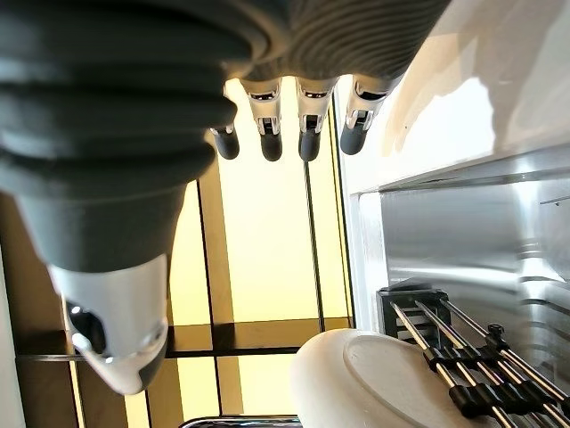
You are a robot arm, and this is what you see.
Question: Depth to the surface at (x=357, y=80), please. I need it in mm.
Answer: About 98 mm from the camera.

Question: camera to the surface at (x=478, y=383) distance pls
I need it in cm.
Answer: About 19 cm.

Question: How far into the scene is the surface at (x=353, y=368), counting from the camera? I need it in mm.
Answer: The depth is 195 mm.

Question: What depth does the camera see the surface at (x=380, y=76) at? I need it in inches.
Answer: Around 4 in.

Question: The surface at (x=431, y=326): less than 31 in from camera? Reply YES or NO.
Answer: YES

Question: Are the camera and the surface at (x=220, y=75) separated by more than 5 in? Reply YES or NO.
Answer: NO

